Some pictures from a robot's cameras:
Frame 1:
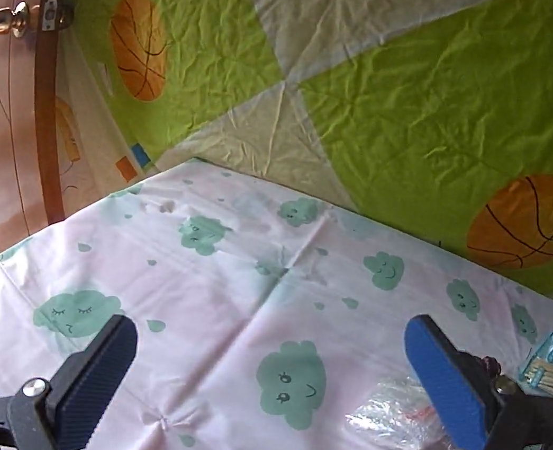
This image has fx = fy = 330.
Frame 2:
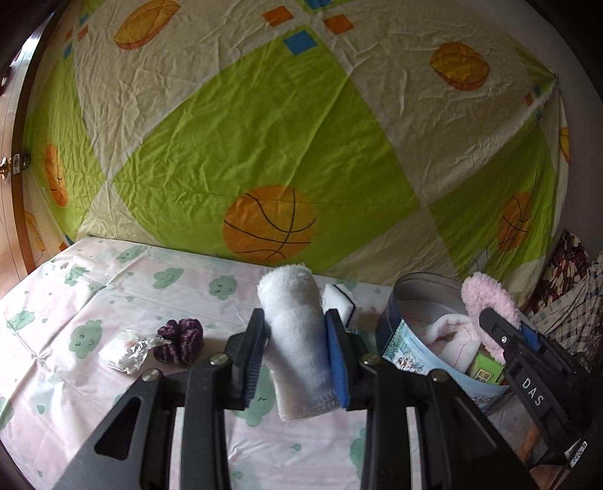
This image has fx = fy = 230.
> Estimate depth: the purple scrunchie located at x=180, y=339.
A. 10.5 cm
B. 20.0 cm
B
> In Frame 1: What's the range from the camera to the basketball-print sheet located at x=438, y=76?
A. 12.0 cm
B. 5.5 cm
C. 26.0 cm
C
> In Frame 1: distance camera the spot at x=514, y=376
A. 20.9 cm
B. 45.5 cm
A
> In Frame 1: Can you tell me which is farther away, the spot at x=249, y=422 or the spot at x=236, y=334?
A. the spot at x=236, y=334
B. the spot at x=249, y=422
A
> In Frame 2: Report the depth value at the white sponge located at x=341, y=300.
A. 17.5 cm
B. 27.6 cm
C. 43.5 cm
B
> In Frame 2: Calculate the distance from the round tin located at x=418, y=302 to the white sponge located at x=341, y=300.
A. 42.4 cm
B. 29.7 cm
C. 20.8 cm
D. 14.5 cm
C
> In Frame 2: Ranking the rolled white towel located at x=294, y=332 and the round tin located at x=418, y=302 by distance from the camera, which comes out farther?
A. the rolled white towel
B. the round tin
B
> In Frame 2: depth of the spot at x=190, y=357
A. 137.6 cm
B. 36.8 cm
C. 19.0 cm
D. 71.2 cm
C
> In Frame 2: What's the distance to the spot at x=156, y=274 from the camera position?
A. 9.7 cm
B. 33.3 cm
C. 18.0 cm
B
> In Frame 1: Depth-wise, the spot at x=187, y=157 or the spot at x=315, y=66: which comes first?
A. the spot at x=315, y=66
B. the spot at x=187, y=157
A
